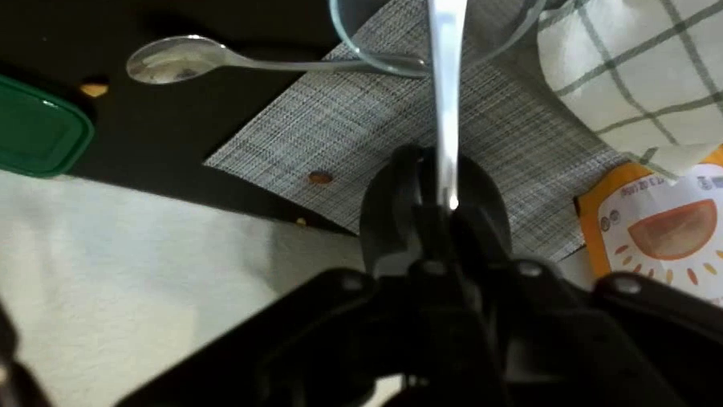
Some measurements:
Question: I want to know how far the mat at pixel (x=302, y=135) is from the spoon at pixel (x=174, y=60). Measure in mm. Tell me briefly.
Answer: About 109mm.

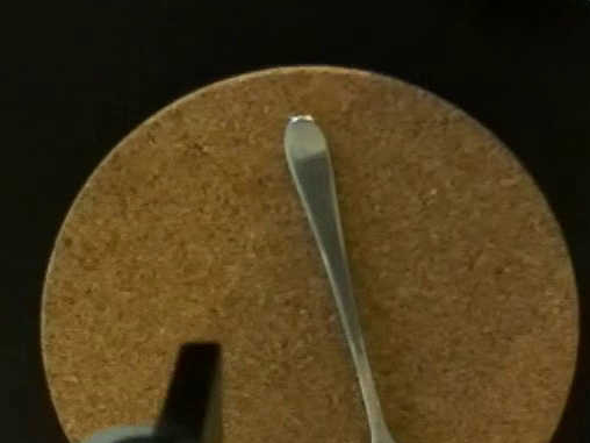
Question: I want to know how far the point at (x=187, y=294) is from the point at (x=332, y=302). Measure in mm. Tell me briefly.
Answer: About 48mm.

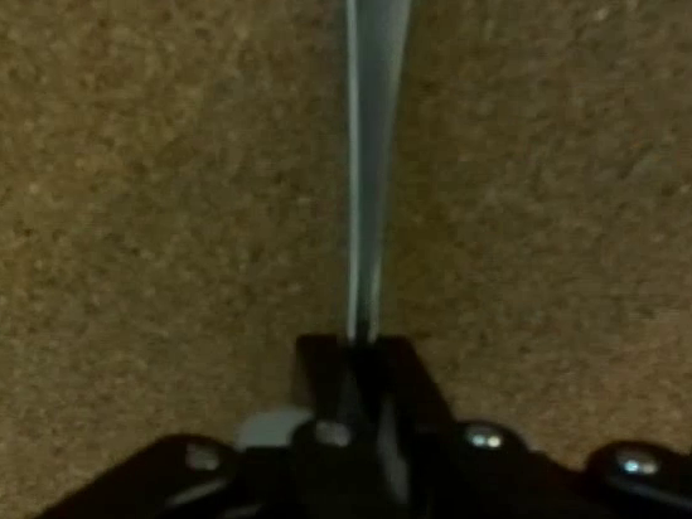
Question: I want to know how far the point at (x=54, y=286) is from the round cork mat at pixel (x=76, y=192). Measure in mm. Tell me briefly.
Answer: About 18mm.

